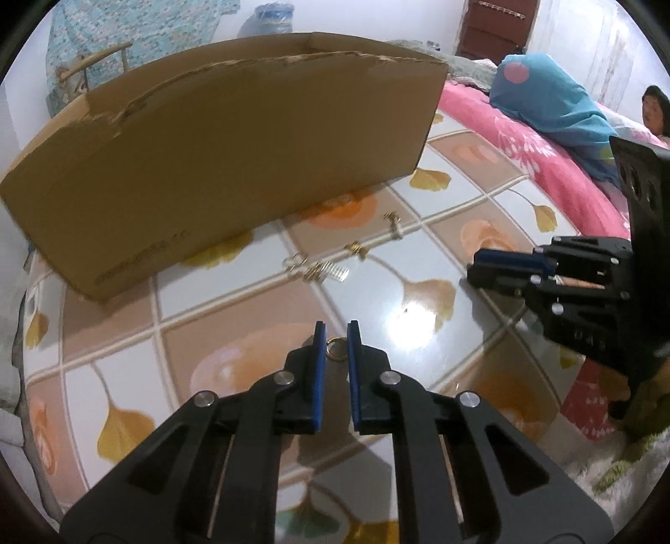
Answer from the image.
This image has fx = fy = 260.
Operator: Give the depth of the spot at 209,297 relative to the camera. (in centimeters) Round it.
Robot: about 13 cm
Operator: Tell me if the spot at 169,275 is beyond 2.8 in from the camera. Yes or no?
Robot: yes
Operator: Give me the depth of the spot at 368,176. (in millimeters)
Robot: about 194 mm
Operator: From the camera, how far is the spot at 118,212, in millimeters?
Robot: about 92 mm
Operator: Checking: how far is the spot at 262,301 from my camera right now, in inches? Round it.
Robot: about 5 in
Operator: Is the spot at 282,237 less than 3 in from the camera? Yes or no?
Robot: no
